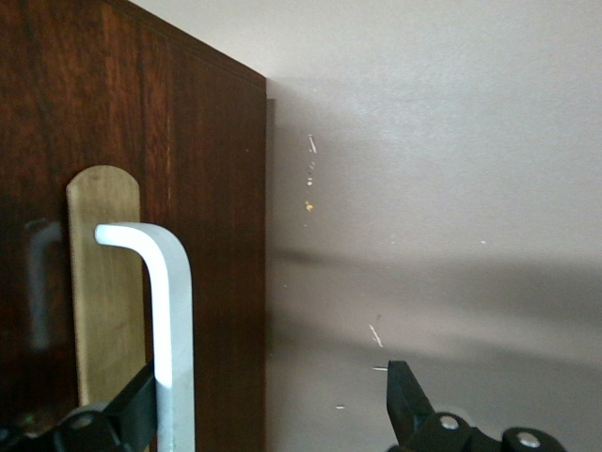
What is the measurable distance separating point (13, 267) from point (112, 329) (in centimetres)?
4.3

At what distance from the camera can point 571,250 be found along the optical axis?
0.674ft

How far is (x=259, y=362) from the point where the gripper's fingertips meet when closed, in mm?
124

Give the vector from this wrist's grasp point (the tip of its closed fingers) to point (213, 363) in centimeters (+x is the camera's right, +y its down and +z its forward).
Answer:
(-4.4, 1.8, 5.6)

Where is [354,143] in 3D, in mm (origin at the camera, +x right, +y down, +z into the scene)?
(34, -59, 248)

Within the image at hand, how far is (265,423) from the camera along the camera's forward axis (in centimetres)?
29.9

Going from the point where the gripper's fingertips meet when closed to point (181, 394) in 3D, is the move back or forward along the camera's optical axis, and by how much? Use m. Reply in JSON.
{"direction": "back", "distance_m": 0.032}

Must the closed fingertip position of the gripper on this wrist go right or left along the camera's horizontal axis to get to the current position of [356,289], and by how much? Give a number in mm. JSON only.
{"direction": "right", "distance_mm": 47}

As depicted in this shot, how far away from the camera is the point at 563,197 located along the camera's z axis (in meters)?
0.204

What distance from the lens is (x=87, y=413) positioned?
107mm

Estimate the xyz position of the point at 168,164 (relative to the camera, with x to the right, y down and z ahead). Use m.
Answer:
(-0.065, -0.032, 0.174)

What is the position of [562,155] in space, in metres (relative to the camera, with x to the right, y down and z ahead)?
(0.144, -0.042, 0.202)

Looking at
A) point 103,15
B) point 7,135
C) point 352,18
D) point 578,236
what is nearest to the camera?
point 7,135

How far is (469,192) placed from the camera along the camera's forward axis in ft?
0.732

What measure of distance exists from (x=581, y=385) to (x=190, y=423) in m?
0.219

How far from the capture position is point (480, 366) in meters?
0.232

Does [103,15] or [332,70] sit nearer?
[103,15]

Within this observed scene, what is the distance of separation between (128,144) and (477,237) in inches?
7.83

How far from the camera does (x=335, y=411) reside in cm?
27.8

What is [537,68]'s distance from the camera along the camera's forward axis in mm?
202

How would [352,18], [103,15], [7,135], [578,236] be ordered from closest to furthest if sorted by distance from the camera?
[7,135], [103,15], [578,236], [352,18]

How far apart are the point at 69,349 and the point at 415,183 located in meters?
0.202

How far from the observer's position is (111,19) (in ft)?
0.461

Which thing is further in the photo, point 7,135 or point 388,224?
point 388,224

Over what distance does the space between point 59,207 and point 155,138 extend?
2.17 inches

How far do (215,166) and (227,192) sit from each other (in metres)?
0.019

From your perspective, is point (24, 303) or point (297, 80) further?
point (297, 80)
